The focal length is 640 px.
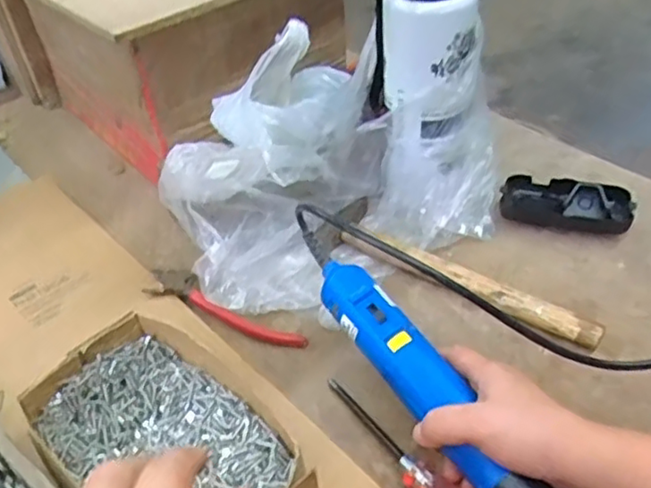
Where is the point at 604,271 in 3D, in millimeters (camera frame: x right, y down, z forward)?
(230, 22, 530)

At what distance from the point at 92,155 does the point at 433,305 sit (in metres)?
0.422

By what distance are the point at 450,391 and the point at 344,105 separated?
27.9 centimetres

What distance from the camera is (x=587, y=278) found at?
0.525 metres

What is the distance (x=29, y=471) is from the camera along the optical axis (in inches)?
13.99

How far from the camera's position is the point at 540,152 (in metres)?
0.661

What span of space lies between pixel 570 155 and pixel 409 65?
23.2cm

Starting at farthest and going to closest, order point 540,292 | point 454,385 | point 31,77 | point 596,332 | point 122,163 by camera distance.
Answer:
point 31,77 → point 122,163 → point 540,292 → point 596,332 → point 454,385

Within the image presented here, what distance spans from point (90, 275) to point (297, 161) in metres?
0.203

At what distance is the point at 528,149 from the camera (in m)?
0.669

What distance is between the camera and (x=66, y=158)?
706mm

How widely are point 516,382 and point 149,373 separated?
242 millimetres

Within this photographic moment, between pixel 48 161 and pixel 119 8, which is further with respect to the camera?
pixel 48 161

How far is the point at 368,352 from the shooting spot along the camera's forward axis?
0.435 m

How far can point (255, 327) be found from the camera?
1.641 feet

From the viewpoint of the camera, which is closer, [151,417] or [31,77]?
[151,417]

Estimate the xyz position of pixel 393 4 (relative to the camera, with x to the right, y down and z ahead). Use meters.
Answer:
(0.052, -0.185, 0.495)

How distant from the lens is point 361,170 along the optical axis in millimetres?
593

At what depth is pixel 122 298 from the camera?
52.9 centimetres

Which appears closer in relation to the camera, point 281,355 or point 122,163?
point 281,355

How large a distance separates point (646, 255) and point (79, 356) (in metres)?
0.446

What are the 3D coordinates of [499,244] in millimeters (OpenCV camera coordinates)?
(155, 0, 572)

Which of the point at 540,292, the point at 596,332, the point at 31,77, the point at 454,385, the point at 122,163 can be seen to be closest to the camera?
the point at 454,385
